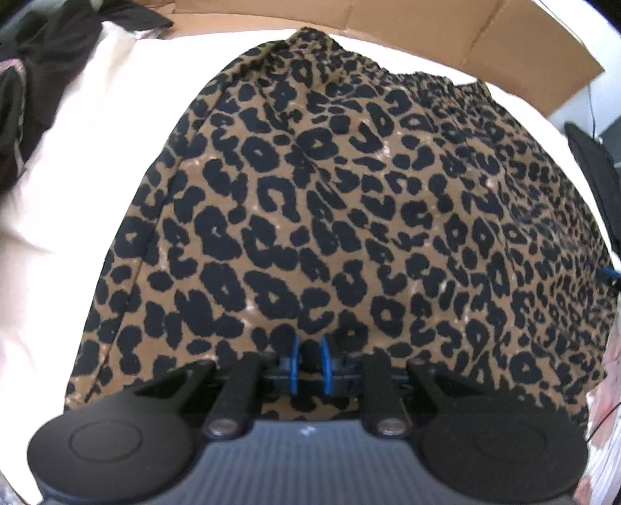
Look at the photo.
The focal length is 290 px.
> What's the depth of the leopard-print garment at x=349, y=202 in this frame?
a: 181 mm
b: 306 mm
a: 181 mm
> Checking: how far is the white cover at x=77, y=155 from my camera right now?
a: 159 mm
b: 35 mm
c: 74 mm
a: 159 mm
> Depth of the surface at x=115, y=345 from the viewer?
a: 210 mm
b: 122 mm
c: 616 mm
d: 359 mm
b: 122 mm
